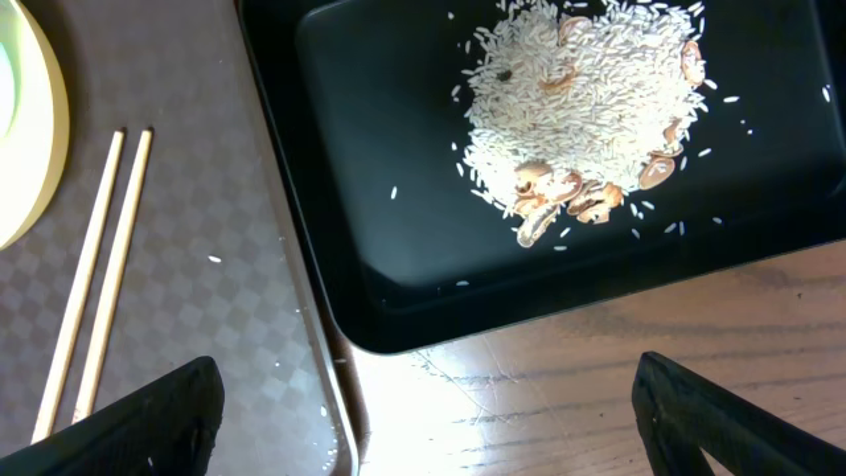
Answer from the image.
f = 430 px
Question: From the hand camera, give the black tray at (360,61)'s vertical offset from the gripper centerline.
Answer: 6.1 centimeters up in the wrist view.

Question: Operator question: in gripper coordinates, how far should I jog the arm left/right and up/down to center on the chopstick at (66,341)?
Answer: Move the gripper 21.1 centimeters left and 9.1 centimeters down.

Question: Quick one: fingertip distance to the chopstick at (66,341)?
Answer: Close to 26.4 centimeters.

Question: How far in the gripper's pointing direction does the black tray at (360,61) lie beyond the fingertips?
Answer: 17.1 centimeters along the approach axis.

